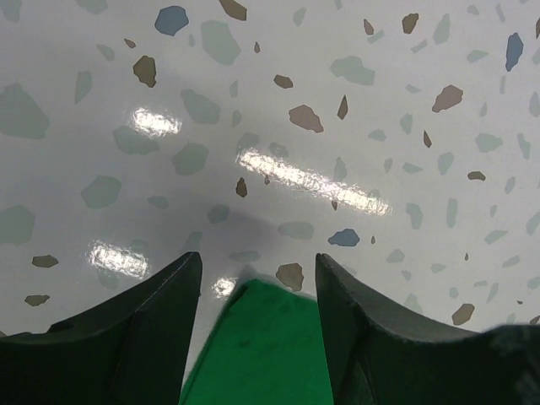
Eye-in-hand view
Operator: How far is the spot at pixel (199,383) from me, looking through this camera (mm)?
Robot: 187 millimeters
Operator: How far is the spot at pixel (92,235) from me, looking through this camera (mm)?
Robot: 161 millimeters
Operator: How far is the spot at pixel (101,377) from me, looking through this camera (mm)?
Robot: 61 millimeters
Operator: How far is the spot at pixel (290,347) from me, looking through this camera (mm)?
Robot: 196 millimeters
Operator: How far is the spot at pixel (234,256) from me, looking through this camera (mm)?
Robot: 180 millimeters
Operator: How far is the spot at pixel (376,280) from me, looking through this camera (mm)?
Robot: 204 millimeters
